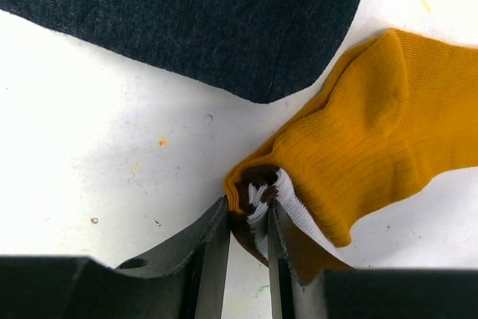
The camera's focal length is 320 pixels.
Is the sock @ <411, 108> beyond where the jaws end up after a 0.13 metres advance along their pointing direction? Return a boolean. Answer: false
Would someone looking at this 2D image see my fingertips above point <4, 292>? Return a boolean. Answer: true
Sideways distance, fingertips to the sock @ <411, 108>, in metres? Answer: 0.087 right
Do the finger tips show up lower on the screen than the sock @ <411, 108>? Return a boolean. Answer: true
